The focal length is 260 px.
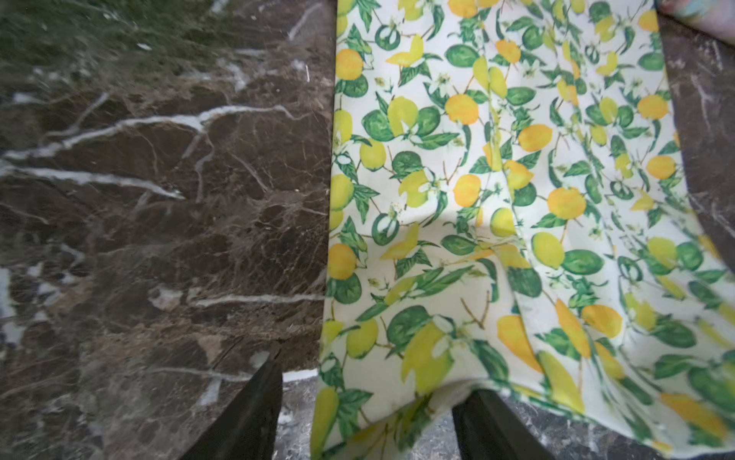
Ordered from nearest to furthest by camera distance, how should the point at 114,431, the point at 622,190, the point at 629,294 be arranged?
the point at 114,431
the point at 629,294
the point at 622,190

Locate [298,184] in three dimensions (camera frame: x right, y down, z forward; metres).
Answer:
(-0.044, -0.028, 0.172)

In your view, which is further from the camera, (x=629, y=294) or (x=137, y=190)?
(x=629, y=294)

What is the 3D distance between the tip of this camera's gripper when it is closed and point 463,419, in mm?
35

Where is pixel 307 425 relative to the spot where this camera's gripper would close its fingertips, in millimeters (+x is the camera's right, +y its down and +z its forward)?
(-33, 56, 55)

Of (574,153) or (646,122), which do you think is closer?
(574,153)

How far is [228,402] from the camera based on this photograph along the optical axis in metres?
0.144

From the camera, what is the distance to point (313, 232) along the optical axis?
6.65 inches

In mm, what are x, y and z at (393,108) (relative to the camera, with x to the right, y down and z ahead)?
(21, -81, 184)

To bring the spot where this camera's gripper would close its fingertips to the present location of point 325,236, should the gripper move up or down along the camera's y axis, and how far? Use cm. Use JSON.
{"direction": "up", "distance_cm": 4.6}

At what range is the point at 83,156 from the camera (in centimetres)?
14.9

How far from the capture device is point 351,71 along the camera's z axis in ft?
0.612

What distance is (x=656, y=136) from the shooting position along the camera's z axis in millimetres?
227

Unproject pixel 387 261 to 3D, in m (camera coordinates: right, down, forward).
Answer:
(0.015, 0.019, 0.161)

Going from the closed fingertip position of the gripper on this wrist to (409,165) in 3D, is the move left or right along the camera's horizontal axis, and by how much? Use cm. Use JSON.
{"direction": "right", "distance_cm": 3.1}

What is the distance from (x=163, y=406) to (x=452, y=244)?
7.24 inches

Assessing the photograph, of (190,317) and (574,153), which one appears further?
(574,153)

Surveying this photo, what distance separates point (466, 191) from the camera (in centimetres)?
17.7

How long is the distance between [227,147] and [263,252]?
6.9 cm

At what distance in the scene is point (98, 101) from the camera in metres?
0.155

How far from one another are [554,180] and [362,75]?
16.0 cm

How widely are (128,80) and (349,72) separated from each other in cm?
14.1

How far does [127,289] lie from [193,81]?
0.415 feet

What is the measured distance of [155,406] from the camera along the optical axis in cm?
13.7

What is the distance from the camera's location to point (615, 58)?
239 mm

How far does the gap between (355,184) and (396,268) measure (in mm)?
58

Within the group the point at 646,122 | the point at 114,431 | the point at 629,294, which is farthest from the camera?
the point at 646,122
